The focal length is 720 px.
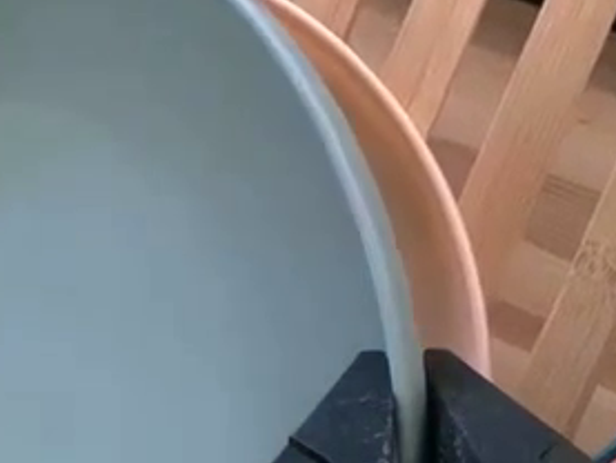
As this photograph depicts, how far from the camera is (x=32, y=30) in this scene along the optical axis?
0.153m

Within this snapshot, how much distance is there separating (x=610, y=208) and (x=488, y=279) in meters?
0.029

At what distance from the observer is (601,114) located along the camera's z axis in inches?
12.01

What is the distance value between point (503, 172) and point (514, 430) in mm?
89

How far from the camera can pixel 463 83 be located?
0.325 metres

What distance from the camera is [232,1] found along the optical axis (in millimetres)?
108

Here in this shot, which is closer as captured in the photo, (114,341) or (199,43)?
(199,43)

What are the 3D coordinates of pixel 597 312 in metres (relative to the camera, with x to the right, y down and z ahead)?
(0.061, 0.017, 0.149)

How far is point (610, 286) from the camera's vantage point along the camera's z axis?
0.148 metres

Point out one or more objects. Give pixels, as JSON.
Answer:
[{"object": "beige plate", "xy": [441, 259]}]

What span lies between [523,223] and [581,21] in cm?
4.4

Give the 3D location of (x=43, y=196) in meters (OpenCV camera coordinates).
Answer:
(-0.059, -0.008, 0.164)

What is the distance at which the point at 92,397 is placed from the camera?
157 millimetres

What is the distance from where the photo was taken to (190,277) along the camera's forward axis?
0.142 metres

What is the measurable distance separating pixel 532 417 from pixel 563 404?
0.260 feet

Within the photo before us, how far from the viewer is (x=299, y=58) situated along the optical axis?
0.334 feet

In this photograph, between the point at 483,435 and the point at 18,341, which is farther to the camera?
the point at 18,341

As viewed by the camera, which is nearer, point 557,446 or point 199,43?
point 557,446
